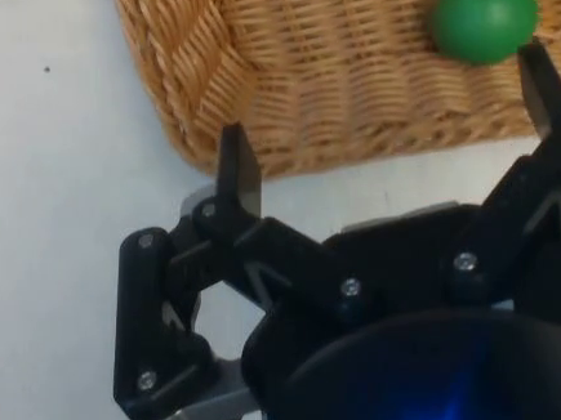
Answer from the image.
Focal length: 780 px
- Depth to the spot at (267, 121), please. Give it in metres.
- I'd say 0.370 metres.
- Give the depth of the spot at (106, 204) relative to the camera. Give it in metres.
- I'd say 0.435 metres.
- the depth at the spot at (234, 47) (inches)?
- Roughly 14.9 inches.
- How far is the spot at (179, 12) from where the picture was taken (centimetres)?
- The depth is 34.4 centimetres.
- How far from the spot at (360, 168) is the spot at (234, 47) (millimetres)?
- Approximately 93 millimetres.
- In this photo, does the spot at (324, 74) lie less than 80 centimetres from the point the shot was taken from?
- Yep.
